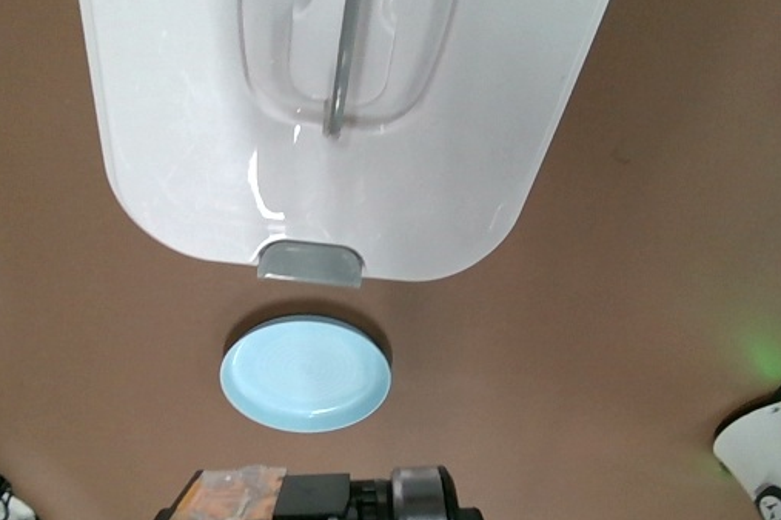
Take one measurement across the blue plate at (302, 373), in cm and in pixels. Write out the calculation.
Actual size ≈ 18.7 cm
Opposite edges: (221, 373), (390, 373)
Apparent size = 390 - 221 = 169 px
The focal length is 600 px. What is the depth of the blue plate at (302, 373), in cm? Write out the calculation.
Depth = focal length * actual size / apparent size = 600 * 18.7 / 169 = 66.4 cm
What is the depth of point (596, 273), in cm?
59.4
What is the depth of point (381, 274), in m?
0.380
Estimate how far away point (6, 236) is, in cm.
53.7
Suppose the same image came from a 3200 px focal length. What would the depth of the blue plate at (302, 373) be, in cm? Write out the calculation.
Depth = focal length * actual size / apparent size = 3200 * 18.7 / 169 = 354.1 cm
